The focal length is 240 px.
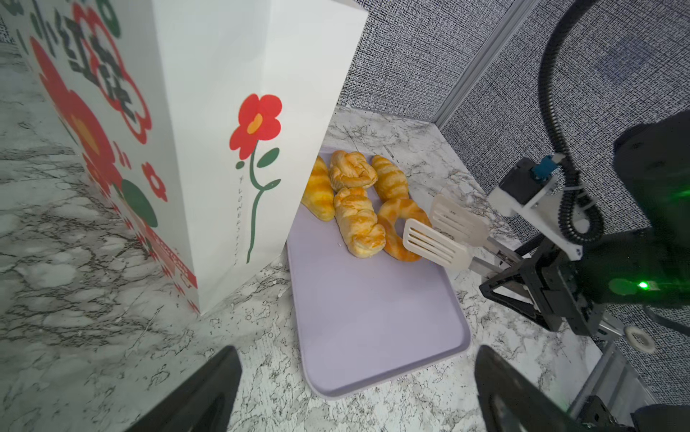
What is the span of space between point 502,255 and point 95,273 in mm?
440

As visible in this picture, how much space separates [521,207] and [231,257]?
0.276 metres

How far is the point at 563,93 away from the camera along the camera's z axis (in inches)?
22.97

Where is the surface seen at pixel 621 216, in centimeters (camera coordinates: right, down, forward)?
(58.0, -1.1, 52.7)

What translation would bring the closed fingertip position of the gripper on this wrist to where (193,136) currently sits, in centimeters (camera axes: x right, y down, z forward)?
(-7.0, -8.5, 1.2)

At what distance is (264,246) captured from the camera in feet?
0.866

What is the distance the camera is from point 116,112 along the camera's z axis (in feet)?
0.387

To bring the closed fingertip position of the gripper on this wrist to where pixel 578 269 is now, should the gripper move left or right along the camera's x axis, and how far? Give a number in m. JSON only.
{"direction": "right", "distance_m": 0.200}

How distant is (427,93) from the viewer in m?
0.746

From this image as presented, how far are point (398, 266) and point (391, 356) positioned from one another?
0.129 meters

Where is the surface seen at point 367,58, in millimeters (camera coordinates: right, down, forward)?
(29, -374, 595)

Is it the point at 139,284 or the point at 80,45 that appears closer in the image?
the point at 80,45

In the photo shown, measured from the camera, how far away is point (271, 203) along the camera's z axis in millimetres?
210

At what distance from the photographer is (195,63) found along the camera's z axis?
0.087 m

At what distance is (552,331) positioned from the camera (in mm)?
238

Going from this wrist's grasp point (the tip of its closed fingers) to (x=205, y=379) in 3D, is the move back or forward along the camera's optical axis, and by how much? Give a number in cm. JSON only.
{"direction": "back", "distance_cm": 2.0}

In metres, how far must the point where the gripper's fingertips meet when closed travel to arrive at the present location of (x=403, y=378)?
0.260

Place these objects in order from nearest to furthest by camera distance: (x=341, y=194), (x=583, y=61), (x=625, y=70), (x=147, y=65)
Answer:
(x=147, y=65) < (x=341, y=194) < (x=625, y=70) < (x=583, y=61)

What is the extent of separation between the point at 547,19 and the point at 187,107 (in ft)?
2.791

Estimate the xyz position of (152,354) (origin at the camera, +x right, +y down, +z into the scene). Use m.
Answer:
(-0.188, 0.114, 0.221)

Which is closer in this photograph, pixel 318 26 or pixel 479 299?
pixel 318 26

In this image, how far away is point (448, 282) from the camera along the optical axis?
41.6 centimetres

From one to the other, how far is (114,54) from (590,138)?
0.790 meters

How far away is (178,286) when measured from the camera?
24.5 cm

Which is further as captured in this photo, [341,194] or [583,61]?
[583,61]

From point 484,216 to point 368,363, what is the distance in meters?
0.483

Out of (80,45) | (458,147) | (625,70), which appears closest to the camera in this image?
(80,45)
